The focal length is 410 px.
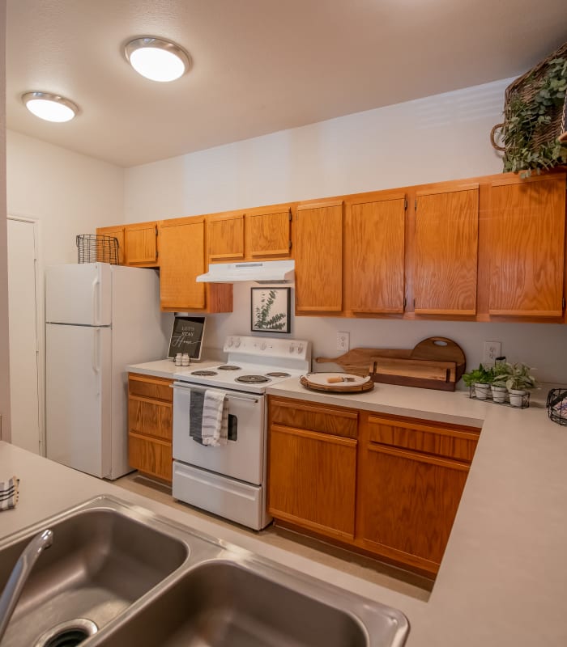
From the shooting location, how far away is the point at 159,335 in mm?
3609

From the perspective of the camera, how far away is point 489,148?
240cm

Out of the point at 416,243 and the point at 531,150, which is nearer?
the point at 531,150

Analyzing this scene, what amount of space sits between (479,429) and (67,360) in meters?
2.99

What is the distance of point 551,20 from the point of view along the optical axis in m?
1.85

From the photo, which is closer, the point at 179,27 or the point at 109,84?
the point at 179,27

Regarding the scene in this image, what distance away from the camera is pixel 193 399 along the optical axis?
267 cm

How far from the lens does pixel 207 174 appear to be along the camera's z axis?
139 inches

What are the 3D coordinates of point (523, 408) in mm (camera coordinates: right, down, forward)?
(1183, 421, 2004)

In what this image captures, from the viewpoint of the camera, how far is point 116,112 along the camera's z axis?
2.81m

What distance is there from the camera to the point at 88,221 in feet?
12.3

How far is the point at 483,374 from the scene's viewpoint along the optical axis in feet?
7.27

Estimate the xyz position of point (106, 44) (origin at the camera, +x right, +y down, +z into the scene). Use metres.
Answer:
(-0.90, -1.43, 2.08)

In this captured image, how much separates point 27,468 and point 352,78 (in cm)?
248

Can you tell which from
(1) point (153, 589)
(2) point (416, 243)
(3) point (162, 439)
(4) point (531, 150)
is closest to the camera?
(1) point (153, 589)

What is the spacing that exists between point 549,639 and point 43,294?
375 cm

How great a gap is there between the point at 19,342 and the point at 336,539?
2.79 meters

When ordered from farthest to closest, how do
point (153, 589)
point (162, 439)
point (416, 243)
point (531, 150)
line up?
1. point (162, 439)
2. point (416, 243)
3. point (531, 150)
4. point (153, 589)

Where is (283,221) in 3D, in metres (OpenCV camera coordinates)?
(0.00, -0.69, 2.75)

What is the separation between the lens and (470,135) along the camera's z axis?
2453 millimetres

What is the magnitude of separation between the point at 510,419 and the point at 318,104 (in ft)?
7.25

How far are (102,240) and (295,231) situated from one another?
2014 millimetres

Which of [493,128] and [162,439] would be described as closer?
[493,128]
